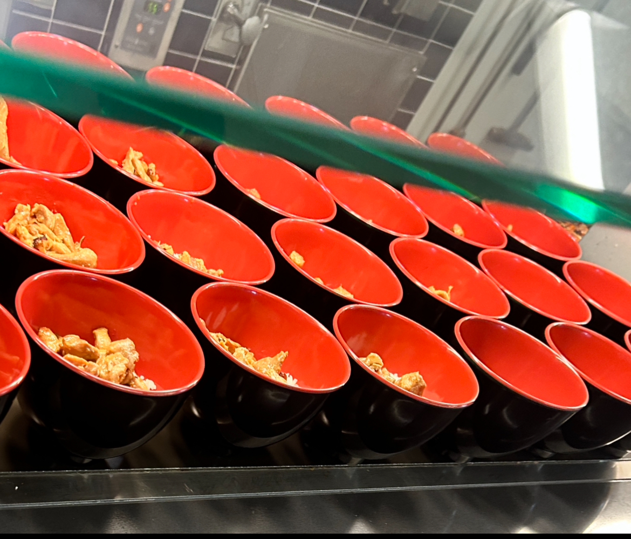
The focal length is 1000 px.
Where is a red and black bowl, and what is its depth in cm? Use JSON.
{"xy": [93, 396], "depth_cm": 71.2}
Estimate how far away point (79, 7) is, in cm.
57.3
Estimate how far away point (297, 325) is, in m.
0.924
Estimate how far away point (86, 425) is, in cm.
72.7
